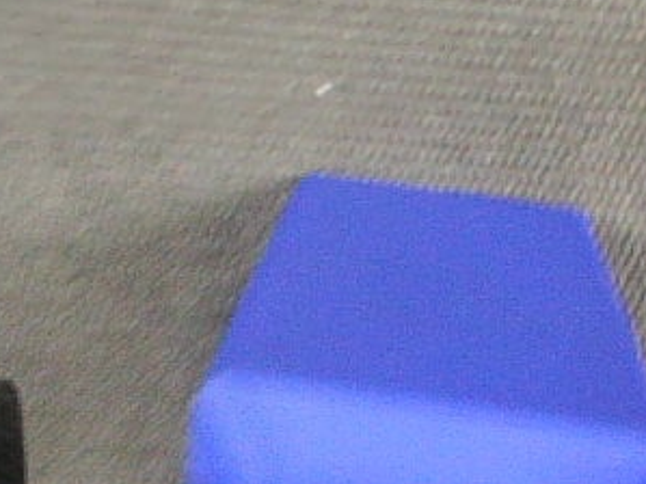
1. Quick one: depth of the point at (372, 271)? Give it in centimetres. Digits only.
13.4
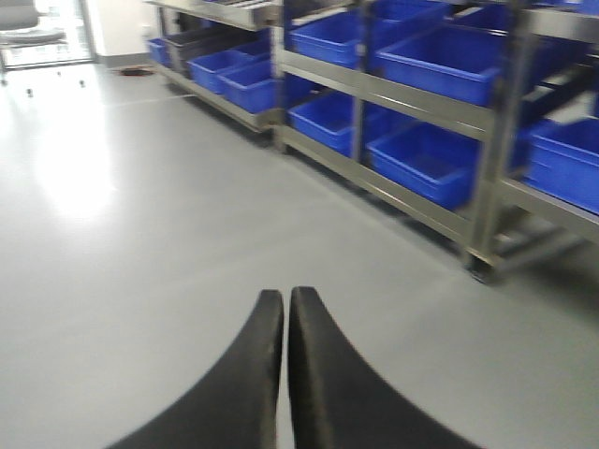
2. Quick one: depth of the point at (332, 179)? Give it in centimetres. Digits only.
234.9
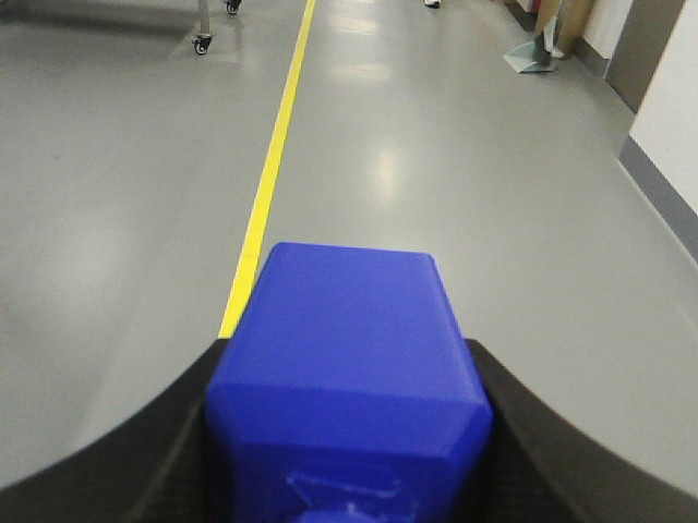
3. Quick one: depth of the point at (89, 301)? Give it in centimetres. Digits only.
145.6
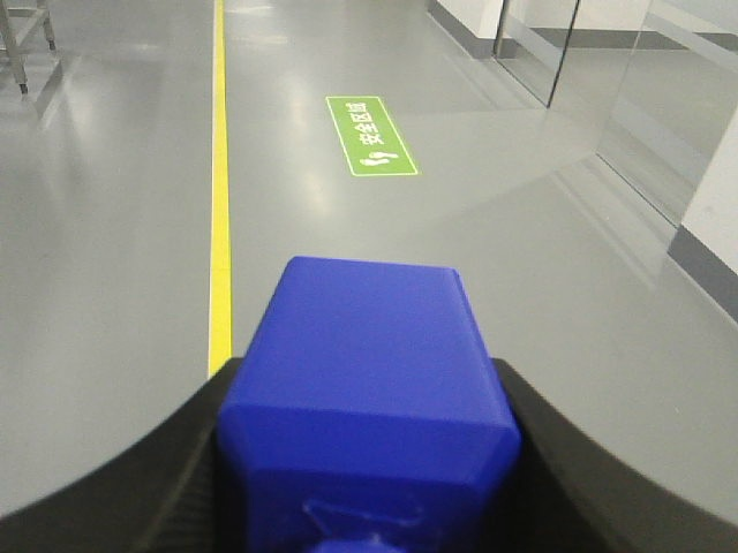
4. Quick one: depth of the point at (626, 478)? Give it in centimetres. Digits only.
7.7
